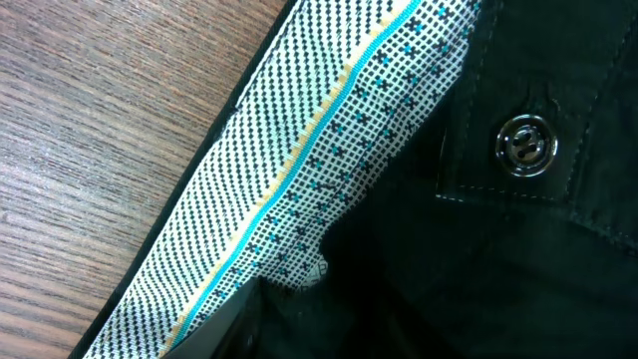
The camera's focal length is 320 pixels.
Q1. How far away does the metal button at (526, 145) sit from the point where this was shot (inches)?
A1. I'd estimate 3.4 in.

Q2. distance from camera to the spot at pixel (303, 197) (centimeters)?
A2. About 8.6 cm from the camera.

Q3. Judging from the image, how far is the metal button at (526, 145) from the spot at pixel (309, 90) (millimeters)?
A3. About 61 mm.

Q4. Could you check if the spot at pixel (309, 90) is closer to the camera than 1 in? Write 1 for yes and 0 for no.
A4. 0

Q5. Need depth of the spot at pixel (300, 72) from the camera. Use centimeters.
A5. The spot at pixel (300, 72) sits about 7.6 cm away.

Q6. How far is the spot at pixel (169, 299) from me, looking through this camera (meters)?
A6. It's 0.095 m away.

